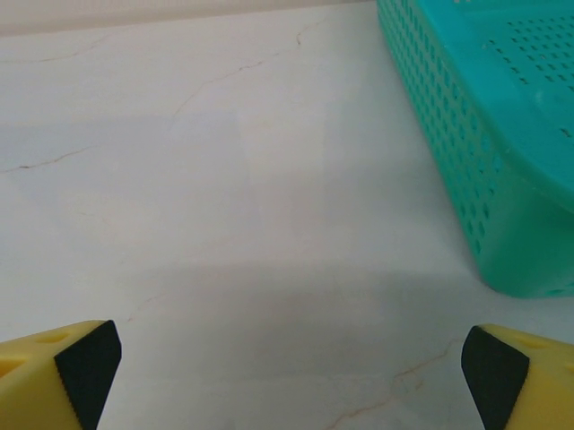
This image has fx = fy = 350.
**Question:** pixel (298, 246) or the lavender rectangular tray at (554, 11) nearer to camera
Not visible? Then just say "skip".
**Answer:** skip

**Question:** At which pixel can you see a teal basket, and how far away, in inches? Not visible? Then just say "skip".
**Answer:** (466, 179), 6.4 in

